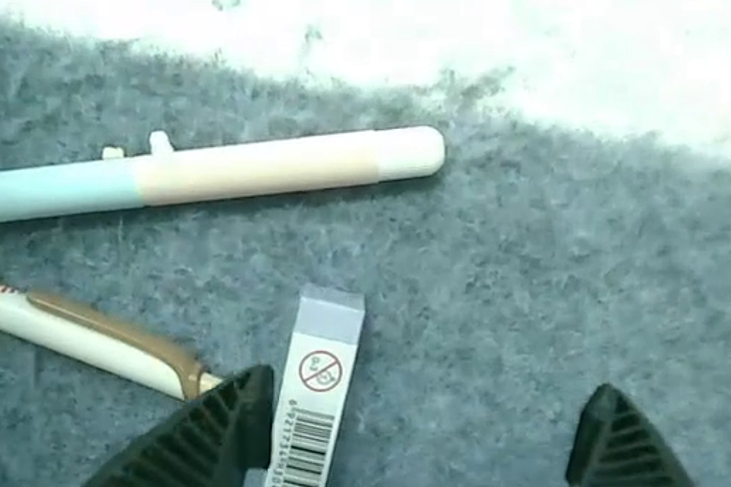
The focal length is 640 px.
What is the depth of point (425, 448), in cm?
16.5
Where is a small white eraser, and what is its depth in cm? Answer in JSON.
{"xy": [309, 431], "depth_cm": 15.1}
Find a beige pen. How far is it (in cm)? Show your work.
Location: (19, 316)
Endpoints: (20, 337), (37, 293)
Apparent span = √((37 - 20)² + (337 - 293)²) = 47 px
Physical span ≈ 1.2 cm
Depth = focal length × physical span / apparent span = 640 × 1.2 / 47 = 16.3 cm
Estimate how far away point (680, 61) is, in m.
0.15
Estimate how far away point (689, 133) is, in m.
0.15
